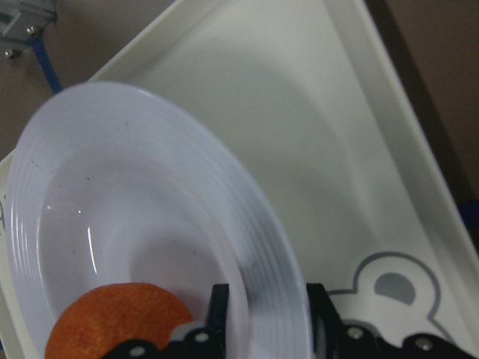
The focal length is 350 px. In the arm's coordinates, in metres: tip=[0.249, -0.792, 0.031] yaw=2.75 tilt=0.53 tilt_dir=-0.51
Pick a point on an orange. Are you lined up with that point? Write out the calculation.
Orange: pixel (115, 313)
Going straight down, the gripper lands at: (266, 304)
Gap right in the picture ~ -0.060 m
Gap up in the picture ~ -0.003 m
Picture right, in the arm's axes = (cos(yaw), sin(yaw)) = (cos(2.75), sin(2.75)) = (-0.924, 0.382)
Picture up, in the arm's axes = (-sin(yaw), cos(yaw)) = (-0.382, -0.924)
Move = gap right * picture right + gap up * picture up = -0.060 * (-0.924, 0.382) + (-0.003) * (-0.382, -0.924) = (0.057, -0.020) m
Goal = tip + move = (0.249, -0.792) + (0.057, -0.020) = (0.306, -0.812) m
Length of the move = sqrt(0.057**2 + (-0.020)**2) = 0.060 m
Lined up (within 0.02 m)? 0.060 >= 0.02, so no
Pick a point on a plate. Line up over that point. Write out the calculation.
Plate: pixel (125, 192)
Going straight down, the gripper lands at: (266, 304)
Gap right in the picture ~ -0.091 m
Gap up in the picture ~ 0.049 m
Picture right, in the arm's axes = (cos(yaw), sin(yaw)) = (cos(2.75), sin(2.75)) = (-0.924, 0.382)
Picture up, in the arm's axes = (-sin(yaw), cos(yaw)) = (-0.382, -0.924)
Move = gap right * picture right + gap up * picture up = -0.091 * (-0.924, 0.382) + 0.049 * (-0.382, -0.924) = (0.065, -0.080) m
Goal = tip + move = (0.249, -0.792) + (0.065, -0.080) = (0.314, -0.872) m
Length of the move = sqrt(0.065**2 + (-0.080)**2) = 0.103 m
Lined up already (within 0.02 m)? 0.103 >= 0.02, so no
